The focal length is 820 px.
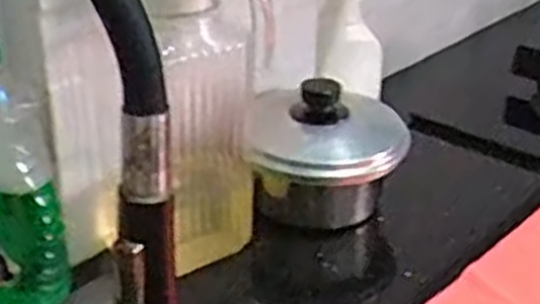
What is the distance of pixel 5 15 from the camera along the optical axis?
0.63 m

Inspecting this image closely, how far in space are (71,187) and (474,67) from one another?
0.84m

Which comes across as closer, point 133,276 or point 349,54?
point 133,276

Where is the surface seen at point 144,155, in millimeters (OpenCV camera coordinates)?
(-59, 2, 387)

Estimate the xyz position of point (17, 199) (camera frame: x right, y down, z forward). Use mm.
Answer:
(-188, 35, 613)

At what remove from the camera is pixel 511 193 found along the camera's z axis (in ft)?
3.10

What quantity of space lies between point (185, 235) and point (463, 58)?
765 millimetres

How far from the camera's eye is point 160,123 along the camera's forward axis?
0.38 m

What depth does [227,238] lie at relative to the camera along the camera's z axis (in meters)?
0.73

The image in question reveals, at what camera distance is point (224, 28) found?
654 mm

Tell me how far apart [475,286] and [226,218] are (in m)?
0.23

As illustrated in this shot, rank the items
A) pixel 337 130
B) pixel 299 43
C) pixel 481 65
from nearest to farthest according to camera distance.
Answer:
1. pixel 337 130
2. pixel 299 43
3. pixel 481 65

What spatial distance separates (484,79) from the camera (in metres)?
1.33

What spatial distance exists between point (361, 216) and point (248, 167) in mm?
143

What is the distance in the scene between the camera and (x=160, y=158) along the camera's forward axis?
0.39 meters

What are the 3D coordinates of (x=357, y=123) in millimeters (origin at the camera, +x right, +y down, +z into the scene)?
(84, -28, 779)

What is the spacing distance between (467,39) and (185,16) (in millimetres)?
793

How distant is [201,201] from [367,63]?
0.32 metres

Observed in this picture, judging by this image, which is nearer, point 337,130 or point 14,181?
point 14,181

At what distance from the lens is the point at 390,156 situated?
0.77m

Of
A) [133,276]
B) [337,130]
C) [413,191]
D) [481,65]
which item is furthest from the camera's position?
[481,65]

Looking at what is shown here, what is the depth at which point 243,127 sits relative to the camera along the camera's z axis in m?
0.69
